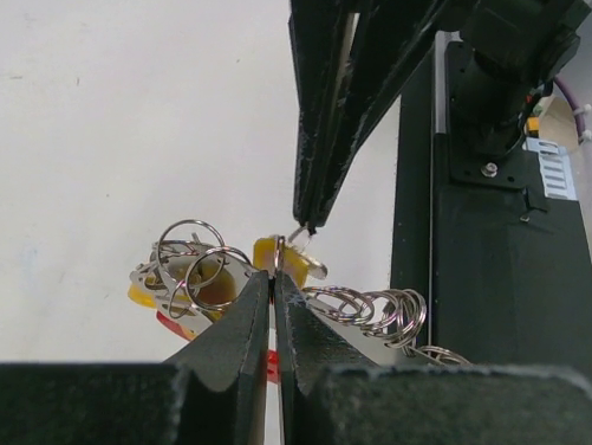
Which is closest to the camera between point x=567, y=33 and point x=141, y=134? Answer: point x=567, y=33
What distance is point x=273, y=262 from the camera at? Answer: 0.158 metres
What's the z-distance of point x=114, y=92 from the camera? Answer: 0.485 metres
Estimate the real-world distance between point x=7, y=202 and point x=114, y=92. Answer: 0.158 metres
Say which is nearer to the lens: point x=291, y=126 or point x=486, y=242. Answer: point x=486, y=242
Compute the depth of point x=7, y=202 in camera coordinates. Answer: 0.406 metres
